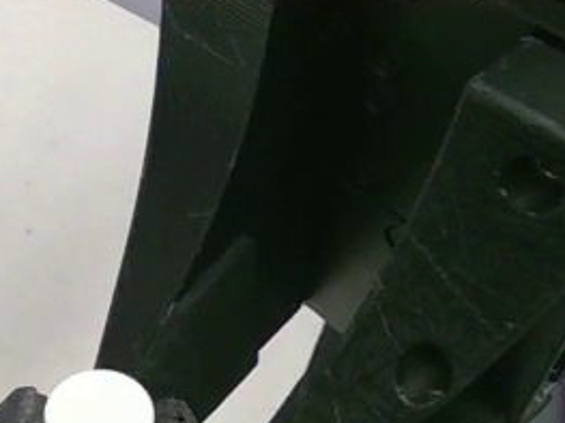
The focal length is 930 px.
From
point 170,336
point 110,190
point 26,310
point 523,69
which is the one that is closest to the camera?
point 523,69

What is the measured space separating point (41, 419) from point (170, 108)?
0.172 ft

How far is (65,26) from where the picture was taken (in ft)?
2.46

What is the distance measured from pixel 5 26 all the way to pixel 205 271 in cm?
62.7

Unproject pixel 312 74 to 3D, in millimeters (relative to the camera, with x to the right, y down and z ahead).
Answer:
(4, -20, 143)

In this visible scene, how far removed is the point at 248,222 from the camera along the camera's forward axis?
6.07 inches

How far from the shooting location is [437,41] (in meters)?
0.13

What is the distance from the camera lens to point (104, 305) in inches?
23.49

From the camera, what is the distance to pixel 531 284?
0.388 feet

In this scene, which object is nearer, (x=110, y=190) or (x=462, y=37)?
(x=462, y=37)

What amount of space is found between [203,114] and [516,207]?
5.0 cm

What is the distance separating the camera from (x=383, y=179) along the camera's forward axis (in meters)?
0.15

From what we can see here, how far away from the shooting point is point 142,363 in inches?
6.06

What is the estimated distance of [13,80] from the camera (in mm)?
693

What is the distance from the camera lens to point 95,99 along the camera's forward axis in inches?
28.04

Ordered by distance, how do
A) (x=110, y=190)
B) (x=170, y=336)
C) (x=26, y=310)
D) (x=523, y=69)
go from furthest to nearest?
1. (x=110, y=190)
2. (x=26, y=310)
3. (x=170, y=336)
4. (x=523, y=69)

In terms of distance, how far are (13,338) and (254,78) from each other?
462 millimetres

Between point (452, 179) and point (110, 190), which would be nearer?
point (452, 179)

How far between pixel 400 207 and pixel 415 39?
3.3cm

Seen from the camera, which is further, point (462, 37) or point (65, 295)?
point (65, 295)

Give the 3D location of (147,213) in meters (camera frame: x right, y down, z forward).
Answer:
(-0.023, 0.000, 0.153)

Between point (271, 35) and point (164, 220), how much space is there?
0.04 metres

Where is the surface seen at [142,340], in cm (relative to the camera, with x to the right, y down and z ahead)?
(-2.4, 2.2, 15.4)
